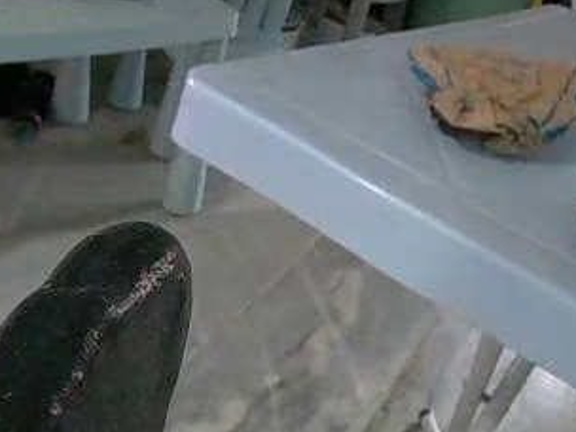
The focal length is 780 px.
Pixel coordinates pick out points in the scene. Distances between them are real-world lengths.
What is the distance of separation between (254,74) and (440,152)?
0.123 metres

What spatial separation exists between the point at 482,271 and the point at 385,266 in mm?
53

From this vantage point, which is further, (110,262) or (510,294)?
(510,294)

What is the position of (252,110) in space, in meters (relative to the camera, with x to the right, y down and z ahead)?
(-0.019, -0.058, 0.431)

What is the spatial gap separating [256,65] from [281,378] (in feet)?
2.896

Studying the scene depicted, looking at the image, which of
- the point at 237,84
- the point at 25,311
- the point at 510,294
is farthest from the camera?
the point at 237,84

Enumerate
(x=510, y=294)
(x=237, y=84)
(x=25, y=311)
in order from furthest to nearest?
(x=237, y=84), (x=510, y=294), (x=25, y=311)

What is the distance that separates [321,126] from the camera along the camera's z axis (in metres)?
0.438

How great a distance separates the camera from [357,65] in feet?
1.790

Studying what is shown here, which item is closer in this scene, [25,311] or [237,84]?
[25,311]

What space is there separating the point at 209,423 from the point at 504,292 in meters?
0.897

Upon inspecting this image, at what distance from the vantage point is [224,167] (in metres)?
0.438

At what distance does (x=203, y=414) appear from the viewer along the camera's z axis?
1202 millimetres

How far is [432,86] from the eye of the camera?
19.49 inches

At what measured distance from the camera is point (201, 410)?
120.6 centimetres

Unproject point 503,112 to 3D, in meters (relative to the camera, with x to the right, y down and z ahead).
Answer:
(0.128, -0.062, 0.450)

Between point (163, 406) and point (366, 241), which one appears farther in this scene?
point (366, 241)

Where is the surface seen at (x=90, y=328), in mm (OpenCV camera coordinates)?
(-18, 10, 74)

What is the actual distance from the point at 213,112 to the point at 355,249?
11.1 centimetres

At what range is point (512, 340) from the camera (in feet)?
1.198

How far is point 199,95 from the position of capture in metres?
0.439

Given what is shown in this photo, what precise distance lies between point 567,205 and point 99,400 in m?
0.403

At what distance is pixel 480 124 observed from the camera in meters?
0.442
